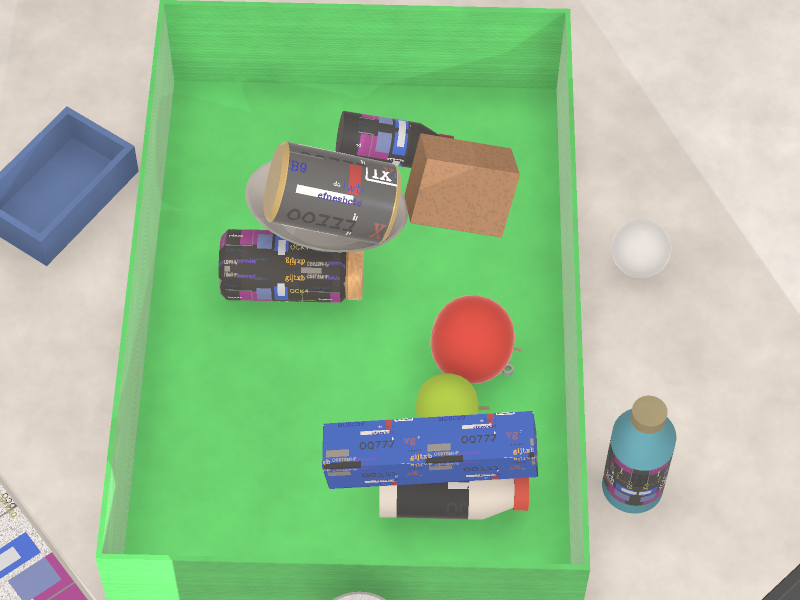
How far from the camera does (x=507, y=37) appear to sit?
1.96 metres

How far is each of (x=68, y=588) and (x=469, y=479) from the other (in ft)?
3.35

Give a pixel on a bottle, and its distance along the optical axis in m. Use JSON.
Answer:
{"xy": [380, 138], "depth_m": 1.878}

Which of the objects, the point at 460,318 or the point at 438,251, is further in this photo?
the point at 438,251

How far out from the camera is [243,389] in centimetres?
182.6

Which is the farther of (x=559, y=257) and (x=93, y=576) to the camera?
(x=559, y=257)

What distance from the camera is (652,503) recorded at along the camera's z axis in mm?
1757

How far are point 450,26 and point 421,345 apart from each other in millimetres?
327

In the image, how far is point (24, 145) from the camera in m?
1.98

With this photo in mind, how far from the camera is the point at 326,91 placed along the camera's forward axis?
2.02 m

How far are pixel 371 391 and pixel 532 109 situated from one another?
37.0cm

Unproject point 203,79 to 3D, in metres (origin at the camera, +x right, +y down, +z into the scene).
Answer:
(-0.201, -0.225, 2.024)

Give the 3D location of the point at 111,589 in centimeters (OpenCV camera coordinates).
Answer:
(-24.0, 24.1, 165.0)

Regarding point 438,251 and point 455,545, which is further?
point 438,251

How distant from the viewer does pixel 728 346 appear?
6.102 feet

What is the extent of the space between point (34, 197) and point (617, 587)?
2.252 ft

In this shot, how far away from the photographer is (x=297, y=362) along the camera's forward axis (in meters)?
1.84

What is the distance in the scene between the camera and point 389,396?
182.3 cm
